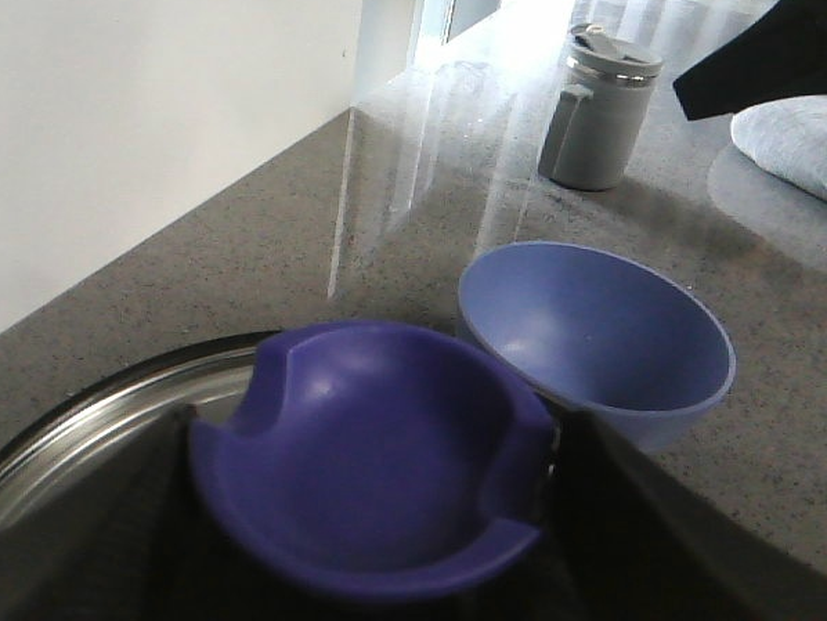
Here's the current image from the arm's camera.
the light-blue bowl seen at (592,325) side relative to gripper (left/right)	right
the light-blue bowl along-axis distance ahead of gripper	30.1 cm
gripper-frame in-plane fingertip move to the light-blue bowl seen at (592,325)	right 13.9 cm, then down 12.2 cm
